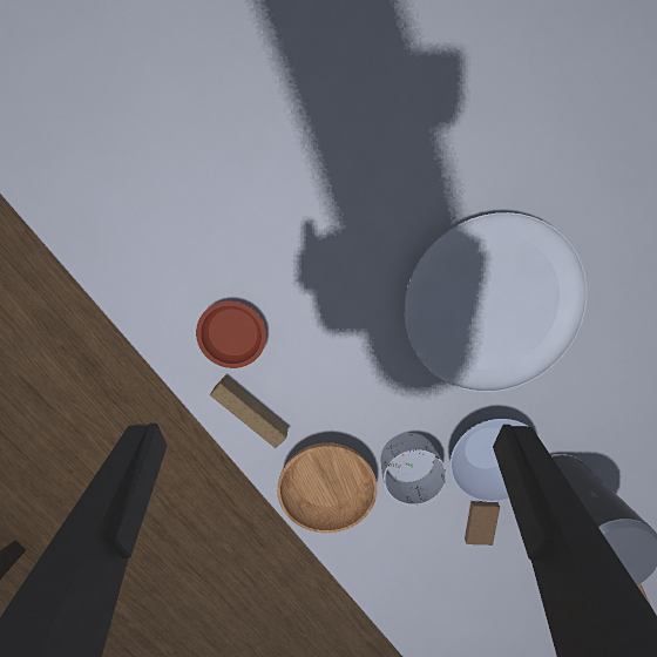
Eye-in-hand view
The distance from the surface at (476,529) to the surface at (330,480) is 0.174 meters.
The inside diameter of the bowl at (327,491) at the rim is 0.095 meters.
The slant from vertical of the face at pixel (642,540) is 90 degrees.
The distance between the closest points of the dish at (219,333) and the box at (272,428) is 0.012 meters.
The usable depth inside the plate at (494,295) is 0.012 meters.
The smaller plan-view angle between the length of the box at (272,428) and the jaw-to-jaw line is 43 degrees.
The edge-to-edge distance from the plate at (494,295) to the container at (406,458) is 0.066 meters.
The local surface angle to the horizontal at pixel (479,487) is 50 degrees.
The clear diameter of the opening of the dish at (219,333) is 0.058 meters.
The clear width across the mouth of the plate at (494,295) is 0.169 meters.
